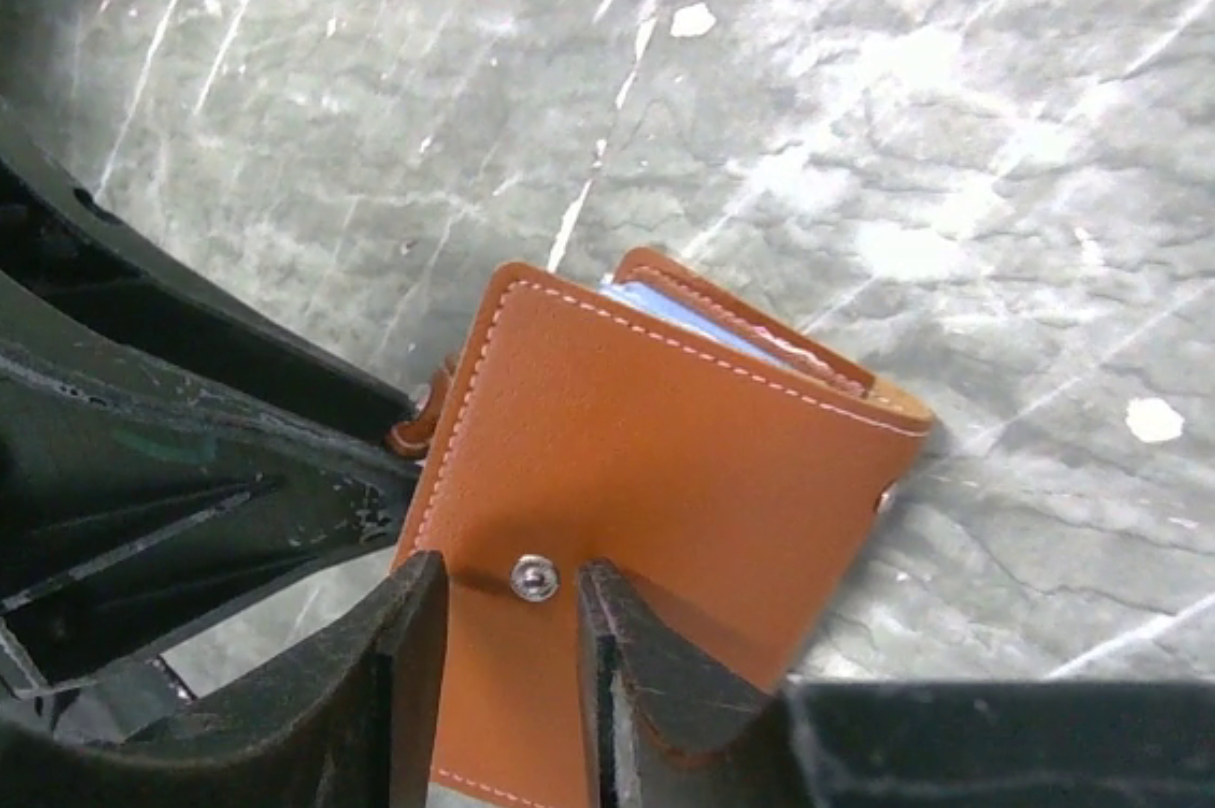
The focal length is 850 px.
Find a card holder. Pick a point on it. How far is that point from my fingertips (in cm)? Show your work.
Where the fingertips would meet: at (525, 562), depth: about 14.9 cm
Card holder: at (644, 424), depth: about 13.9 cm
Forward = object depth - fingertip depth = 13.9 - 14.9 = -1.0 cm
Right of the fingertips: about 2.0 cm
Down from the fingertips: about -2.4 cm
Total distance = sqrt(forward^2 + right^2 + down^2) = sqrt((-1.0)^2 + 2.0^2 + (-2.4)^2) = 3.3 cm
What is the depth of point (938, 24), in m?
0.145
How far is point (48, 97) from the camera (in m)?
0.305
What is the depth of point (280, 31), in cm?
23.5
